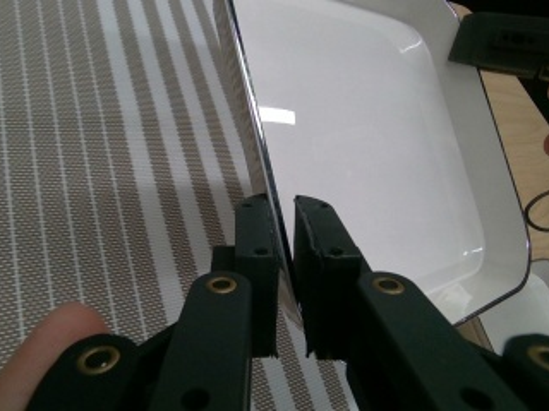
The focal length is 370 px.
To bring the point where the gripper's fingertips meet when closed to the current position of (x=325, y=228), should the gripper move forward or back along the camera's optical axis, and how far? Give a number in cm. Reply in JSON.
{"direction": "back", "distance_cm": 2.7}

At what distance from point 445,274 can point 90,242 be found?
0.177 metres

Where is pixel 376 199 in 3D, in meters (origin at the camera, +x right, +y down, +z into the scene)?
(0.047, -0.003, 0.175)

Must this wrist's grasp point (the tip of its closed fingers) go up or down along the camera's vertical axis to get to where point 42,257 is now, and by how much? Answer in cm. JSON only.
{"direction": "down", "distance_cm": 1.9}

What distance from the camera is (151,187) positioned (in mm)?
215

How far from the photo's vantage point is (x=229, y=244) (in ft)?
0.741

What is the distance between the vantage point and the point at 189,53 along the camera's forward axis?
10.86 inches

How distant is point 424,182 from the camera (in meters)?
0.194

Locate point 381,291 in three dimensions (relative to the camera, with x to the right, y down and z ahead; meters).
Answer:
(0.019, 0.016, 0.068)

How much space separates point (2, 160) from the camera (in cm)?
18.0

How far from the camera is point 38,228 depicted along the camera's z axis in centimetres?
17.5

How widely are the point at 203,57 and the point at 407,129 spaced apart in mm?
166

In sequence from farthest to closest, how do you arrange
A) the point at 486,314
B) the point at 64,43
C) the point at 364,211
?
the point at 486,314 → the point at 64,43 → the point at 364,211

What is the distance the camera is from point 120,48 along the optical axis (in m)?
0.245

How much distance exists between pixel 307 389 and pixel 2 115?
0.225 metres

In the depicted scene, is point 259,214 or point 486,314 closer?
point 259,214

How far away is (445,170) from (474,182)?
0.020m

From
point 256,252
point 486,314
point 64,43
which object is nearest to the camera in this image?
point 256,252

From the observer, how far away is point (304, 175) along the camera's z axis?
15.7 cm

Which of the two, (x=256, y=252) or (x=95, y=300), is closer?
(x=256, y=252)

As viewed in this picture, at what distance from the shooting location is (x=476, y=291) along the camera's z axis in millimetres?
181

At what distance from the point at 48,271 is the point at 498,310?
33.4 centimetres

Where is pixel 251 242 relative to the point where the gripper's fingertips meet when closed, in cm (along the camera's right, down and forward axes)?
(-0.7, 0.2, -3.2)

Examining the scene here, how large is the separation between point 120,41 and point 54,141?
0.308 feet

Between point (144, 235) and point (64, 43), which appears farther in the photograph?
point (64, 43)

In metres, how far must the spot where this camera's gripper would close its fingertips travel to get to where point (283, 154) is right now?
0.050

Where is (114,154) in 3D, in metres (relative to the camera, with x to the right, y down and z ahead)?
(-0.094, -0.030, 0.212)
